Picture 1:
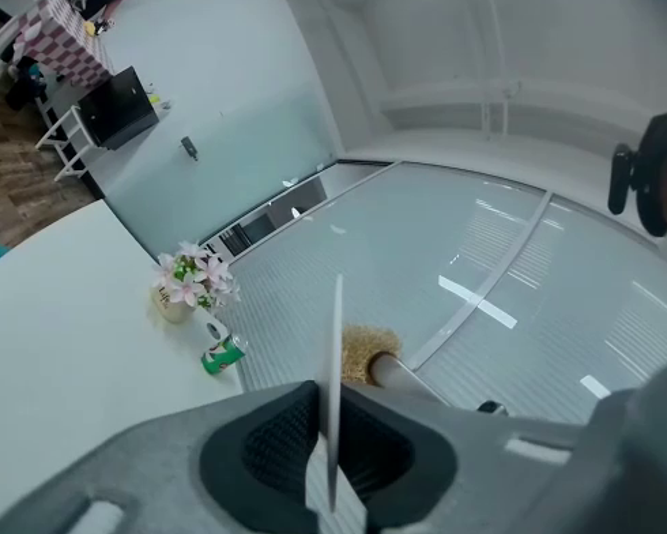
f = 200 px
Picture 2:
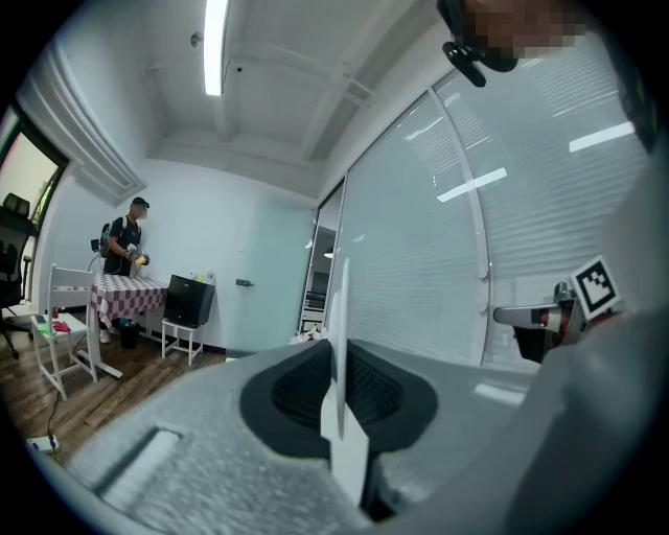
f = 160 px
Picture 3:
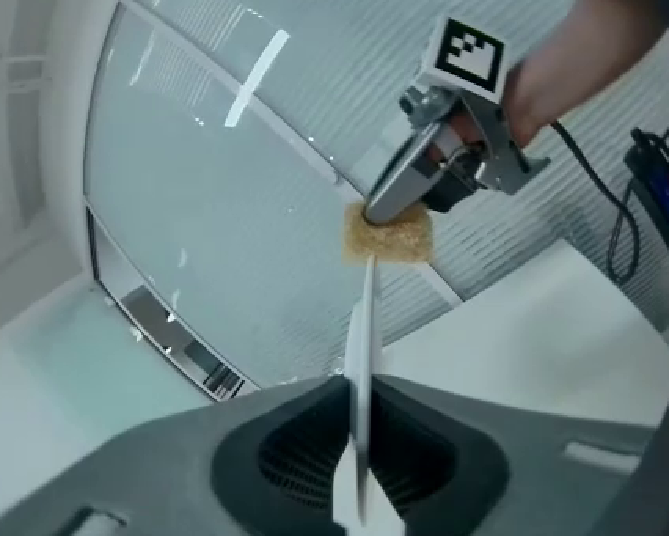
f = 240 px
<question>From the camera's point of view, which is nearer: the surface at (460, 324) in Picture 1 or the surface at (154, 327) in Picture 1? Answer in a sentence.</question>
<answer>The surface at (154, 327) in Picture 1 is the nearer one.</answer>
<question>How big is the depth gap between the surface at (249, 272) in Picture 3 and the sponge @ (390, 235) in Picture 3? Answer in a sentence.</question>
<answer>Depth difference is 56.5cm.</answer>
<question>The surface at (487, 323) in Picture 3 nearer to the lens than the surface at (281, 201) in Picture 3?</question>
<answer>Yes</answer>
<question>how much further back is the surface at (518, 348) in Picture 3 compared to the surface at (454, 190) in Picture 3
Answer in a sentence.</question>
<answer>That's about 8.0cm.</answer>
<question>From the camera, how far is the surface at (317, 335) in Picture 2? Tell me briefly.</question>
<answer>Maybe 44.7cm.</answer>
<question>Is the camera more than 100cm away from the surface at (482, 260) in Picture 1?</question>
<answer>No</answer>
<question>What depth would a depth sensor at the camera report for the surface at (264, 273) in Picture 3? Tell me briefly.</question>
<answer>Around 75.4cm.</answer>
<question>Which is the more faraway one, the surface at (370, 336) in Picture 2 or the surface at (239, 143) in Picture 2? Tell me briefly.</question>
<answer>Looks like the surface at (239, 143) in Picture 2.</answer>
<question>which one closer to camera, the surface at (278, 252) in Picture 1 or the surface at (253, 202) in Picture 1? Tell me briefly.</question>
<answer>Going with the surface at (278, 252) in Picture 1.</answer>
